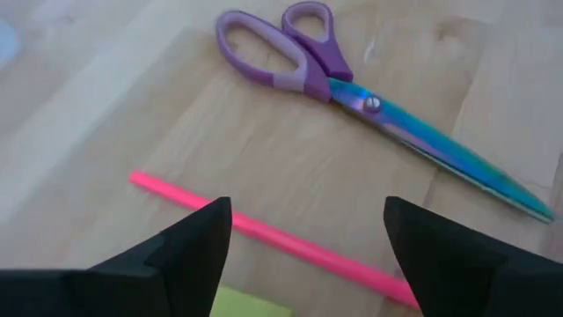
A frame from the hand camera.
the thin pink pencil near (347,268) horizontal side vs hand ... right
side shift to align with the scissors near (321,77) ... 1.0 cm to the right
range to the scissors near (321,77) ... 15.6 cm
vertical aim offset for the scissors near (321,77), gripper frame ... 4.5 cm up
the thin pink pencil near (347,268) above/below tool axis (wrist cam) ... 2.7 cm down
